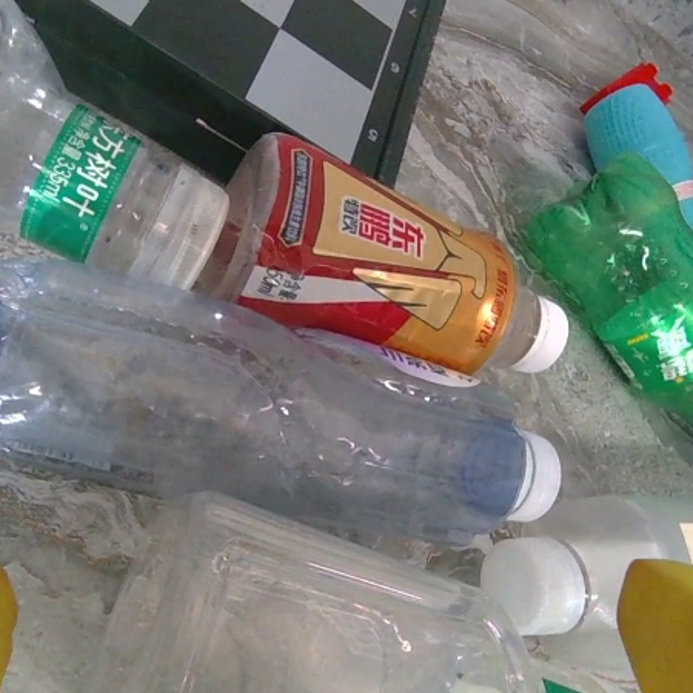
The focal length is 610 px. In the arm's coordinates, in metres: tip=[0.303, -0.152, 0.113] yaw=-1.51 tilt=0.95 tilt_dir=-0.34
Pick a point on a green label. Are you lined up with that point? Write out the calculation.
Green label: pixel (73, 193)
Spot straight below the gripper: (221, 605)
Gap right in the picture ≈ -0.043 m
Gap up in the picture ≈ 0.098 m
Picture right, in the arm's axes = (cos(yaw), sin(yaw)) = (cos(-1.51), sin(-1.51)) = (0.061, -0.998)
Picture up, in the arm's axes = (-sin(yaw), cos(yaw)) = (0.998, 0.061)
Move = gap right · picture right + gap up · picture up = -0.043 · (0.061, -0.998) + 0.098 · (0.998, 0.061) = (0.095, 0.049) m
Goal = tip + move = (0.303, -0.152) + (0.095, 0.049) = (0.398, -0.103) m
Length of the move = √(0.095² + 0.049²) = 0.107 m
Lined up (within 0.02 m)? 0.107 ≥ 0.02, so no
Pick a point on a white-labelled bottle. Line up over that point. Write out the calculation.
White-labelled bottle: pixel (555, 578)
Spot straight below the gripper: (221, 605)
Gap right in the picture ≈ 0.113 m
Gap up in the picture ≈ 0.009 m
Picture right, in the arm's axes = (cos(yaw), sin(yaw)) = (cos(-1.51), sin(-1.51)) = (0.061, -0.998)
Picture up, in the arm's axes = (-sin(yaw), cos(yaw)) = (0.998, 0.061)
Move = gap right · picture right + gap up · picture up = 0.113 · (0.061, -0.998) + 0.009 · (0.998, 0.061) = (0.016, -0.112) m
Goal = tip + move = (0.303, -0.152) + (0.016, -0.112) = (0.319, -0.264) m
Length of the move = √(0.016² + (-0.112)²) = 0.113 m
Already lined up (within 0.02 m)? 0.113 ≥ 0.02, so no
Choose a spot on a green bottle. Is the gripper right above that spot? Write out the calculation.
Green bottle: pixel (686, 331)
Spot straight below the gripper: (221, 605)
Gap right in the picture ≈ 0.205 m
Gap up in the picture ≈ 0.113 m
Picture right, in the arm's axes = (cos(yaw), sin(yaw)) = (cos(-1.51), sin(-1.51)) = (0.061, -0.998)
Picture up, in the arm's axes = (-sin(yaw), cos(yaw)) = (0.998, 0.061)
Move = gap right · picture right + gap up · picture up = 0.205 · (0.061, -0.998) + 0.113 · (0.998, 0.061) = (0.125, -0.198) m
Goal = tip + move = (0.303, -0.152) + (0.125, -0.198) = (0.428, -0.350) m
Length of the move = √(0.125² + (-0.198)²) = 0.234 m
Lined up (within 0.02 m)? 0.234 ≥ 0.02, so no
